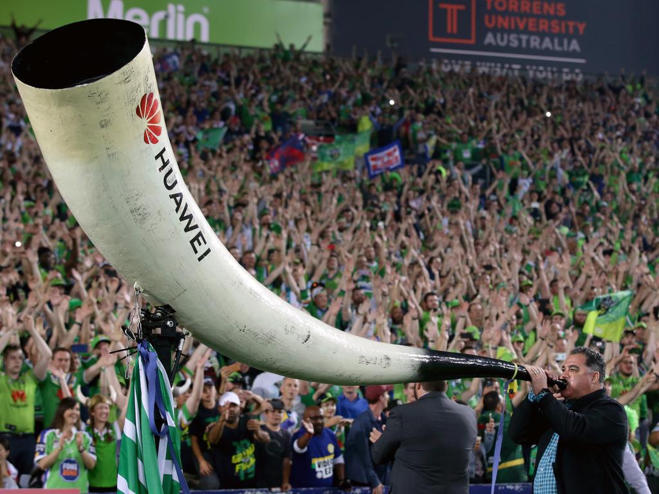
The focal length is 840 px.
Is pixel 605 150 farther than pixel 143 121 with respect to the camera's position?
Yes

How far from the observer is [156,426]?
259 cm

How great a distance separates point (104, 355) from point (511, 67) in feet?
81.9

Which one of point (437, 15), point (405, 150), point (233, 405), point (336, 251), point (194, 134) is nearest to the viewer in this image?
point (233, 405)

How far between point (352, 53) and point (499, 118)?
23.2ft

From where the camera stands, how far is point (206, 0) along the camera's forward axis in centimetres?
2714

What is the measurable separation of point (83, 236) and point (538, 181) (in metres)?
11.7

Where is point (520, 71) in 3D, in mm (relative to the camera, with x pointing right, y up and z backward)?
(6798, 6270, -30062)

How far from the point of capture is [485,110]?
2405cm

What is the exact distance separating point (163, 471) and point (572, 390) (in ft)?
6.65

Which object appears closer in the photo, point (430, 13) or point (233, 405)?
point (233, 405)

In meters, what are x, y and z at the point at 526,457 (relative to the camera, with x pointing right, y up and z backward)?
(1.96, -2.09, -8.39)

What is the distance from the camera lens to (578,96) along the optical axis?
26.7 meters

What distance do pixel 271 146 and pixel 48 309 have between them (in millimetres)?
10442

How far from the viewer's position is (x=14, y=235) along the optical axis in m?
11.2

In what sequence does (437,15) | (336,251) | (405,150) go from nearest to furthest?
(336,251) < (405,150) < (437,15)

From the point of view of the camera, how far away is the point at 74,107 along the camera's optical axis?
6.74 ft

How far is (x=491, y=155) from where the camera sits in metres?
21.2

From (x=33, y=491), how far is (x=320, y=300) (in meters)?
5.92

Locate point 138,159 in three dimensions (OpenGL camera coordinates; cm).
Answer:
(-49, 22, -217)

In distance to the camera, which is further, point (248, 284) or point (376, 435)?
point (376, 435)

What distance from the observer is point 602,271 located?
13.7 meters

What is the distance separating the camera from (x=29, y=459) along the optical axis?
23.4 feet
